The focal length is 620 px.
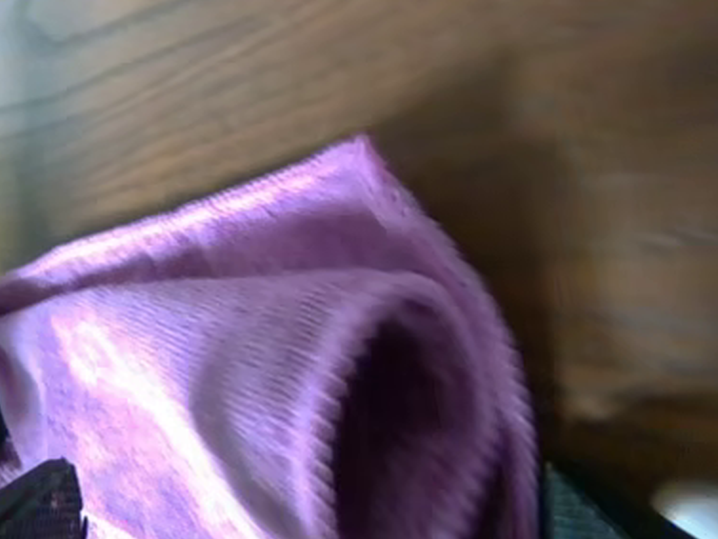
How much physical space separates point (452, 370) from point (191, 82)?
11.4cm

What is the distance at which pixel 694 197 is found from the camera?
8.5cm

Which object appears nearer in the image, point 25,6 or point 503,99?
point 503,99

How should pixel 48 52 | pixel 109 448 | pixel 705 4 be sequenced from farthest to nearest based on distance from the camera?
pixel 48 52
pixel 109 448
pixel 705 4

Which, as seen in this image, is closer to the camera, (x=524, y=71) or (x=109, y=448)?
(x=524, y=71)

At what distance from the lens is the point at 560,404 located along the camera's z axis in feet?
0.323

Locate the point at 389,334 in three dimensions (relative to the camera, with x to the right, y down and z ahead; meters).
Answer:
(0.005, 0.011, 0.103)

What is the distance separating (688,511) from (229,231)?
0.105 meters

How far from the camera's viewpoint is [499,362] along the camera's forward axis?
99mm

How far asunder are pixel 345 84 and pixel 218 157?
0.048 meters

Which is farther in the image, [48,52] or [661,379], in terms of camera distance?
[48,52]

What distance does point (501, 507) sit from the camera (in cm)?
9.6

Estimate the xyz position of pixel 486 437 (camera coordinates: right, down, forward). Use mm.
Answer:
(19, 25, 95)

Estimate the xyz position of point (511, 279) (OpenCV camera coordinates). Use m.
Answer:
(0.025, 0.002, 0.104)

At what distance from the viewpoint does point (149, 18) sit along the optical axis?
0.599ft

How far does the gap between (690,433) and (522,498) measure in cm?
2.5

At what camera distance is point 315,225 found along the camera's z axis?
0.128m

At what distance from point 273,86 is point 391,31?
36 mm

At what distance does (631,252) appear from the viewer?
9.1 centimetres

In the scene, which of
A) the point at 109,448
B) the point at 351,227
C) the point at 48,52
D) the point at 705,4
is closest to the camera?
the point at 705,4

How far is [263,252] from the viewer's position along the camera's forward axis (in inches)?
5.52

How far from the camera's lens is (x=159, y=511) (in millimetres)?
161
